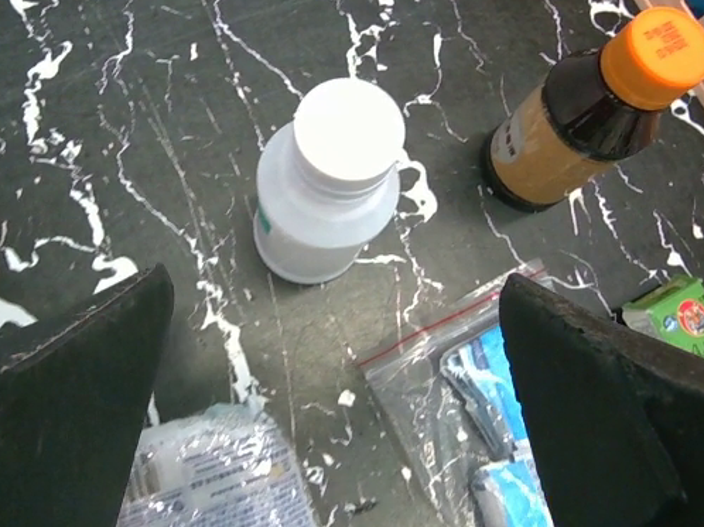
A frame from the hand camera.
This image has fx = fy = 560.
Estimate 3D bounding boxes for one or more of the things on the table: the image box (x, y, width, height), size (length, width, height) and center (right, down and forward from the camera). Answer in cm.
1. white pill bottle: [254, 78, 152, 206]; [4.0, 3.8, 9.9]; [-1.2, -1.7, 18.5] cm

